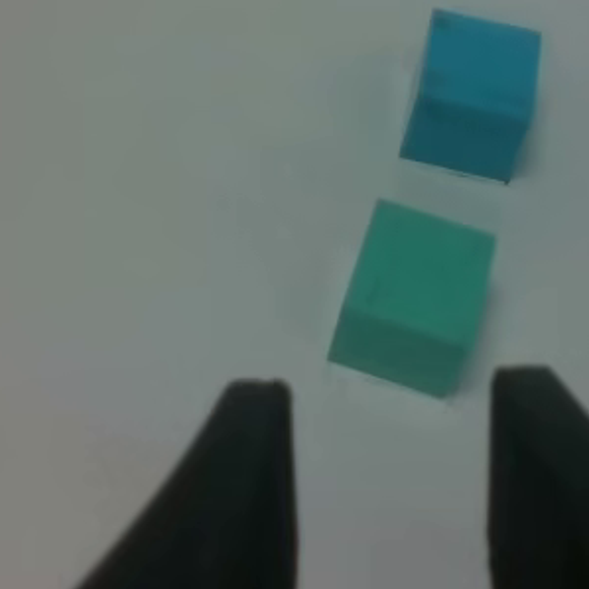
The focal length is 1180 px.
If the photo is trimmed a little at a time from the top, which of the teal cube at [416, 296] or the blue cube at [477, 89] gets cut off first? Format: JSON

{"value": "the blue cube"}

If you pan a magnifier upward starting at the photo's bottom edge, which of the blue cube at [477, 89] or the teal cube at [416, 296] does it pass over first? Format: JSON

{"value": "the teal cube"}

